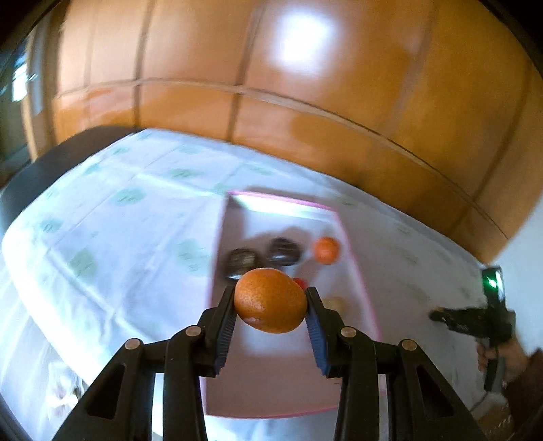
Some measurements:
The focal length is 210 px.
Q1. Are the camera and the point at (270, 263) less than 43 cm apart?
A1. yes

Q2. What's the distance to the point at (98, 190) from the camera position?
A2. ~28.8 cm

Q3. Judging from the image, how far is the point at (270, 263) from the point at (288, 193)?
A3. ~18.0 cm

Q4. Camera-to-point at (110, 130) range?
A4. ~48.0 cm

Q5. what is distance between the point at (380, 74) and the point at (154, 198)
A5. ~54.0 cm

